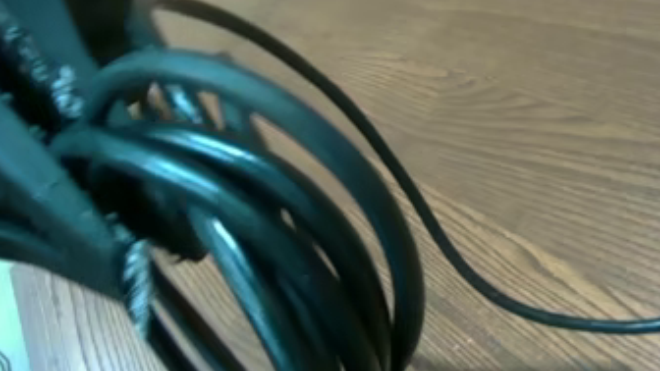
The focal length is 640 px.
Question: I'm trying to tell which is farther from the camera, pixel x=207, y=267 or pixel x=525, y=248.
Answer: Pixel x=207, y=267

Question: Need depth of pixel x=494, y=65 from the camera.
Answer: 62.1 centimeters

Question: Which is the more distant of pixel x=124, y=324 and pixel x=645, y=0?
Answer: Pixel x=124, y=324

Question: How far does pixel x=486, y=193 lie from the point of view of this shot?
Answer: 52.0 centimeters

